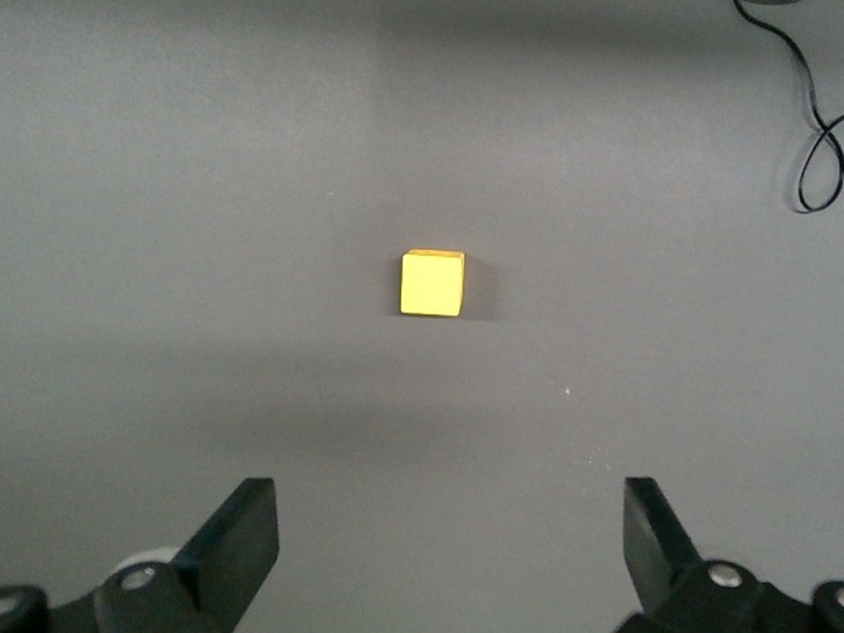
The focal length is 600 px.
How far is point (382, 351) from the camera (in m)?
0.557
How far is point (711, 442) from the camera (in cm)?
56.9
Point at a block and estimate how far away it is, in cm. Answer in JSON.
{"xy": [431, 272], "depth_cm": 49.9}
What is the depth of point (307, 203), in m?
0.537
